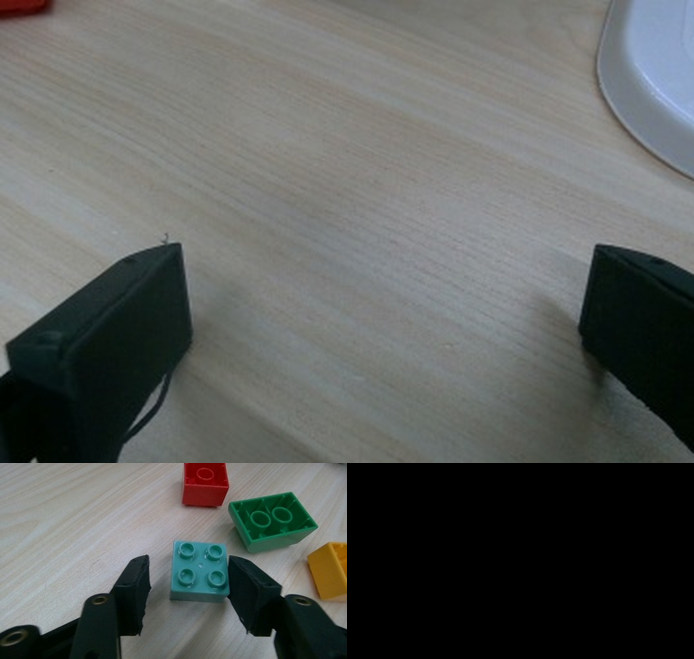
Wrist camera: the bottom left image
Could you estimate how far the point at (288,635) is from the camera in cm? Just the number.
6.0
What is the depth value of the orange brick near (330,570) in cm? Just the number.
10.5
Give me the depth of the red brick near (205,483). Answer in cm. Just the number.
13.2
